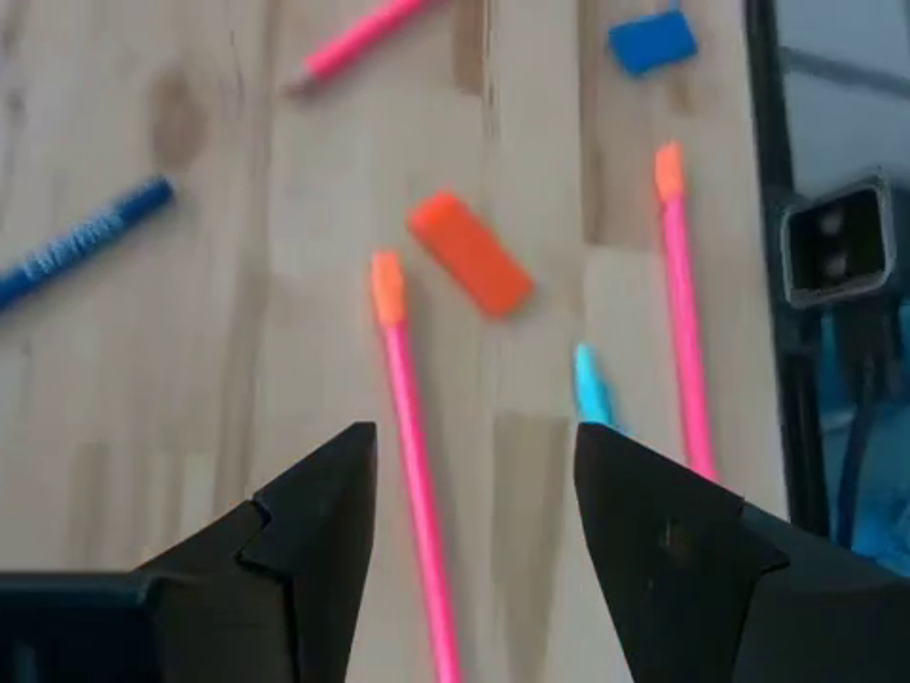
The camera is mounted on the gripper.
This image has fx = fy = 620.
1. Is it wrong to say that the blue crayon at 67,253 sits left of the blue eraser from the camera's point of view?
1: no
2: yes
1
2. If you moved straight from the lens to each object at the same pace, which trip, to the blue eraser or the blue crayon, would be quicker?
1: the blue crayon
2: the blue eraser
1
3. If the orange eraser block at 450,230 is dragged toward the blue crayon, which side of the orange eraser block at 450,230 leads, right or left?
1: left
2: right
1
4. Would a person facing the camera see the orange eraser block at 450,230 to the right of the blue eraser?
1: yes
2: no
1
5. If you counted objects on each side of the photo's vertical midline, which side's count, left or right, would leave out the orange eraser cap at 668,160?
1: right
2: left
2
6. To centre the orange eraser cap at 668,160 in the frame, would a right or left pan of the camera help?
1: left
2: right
2
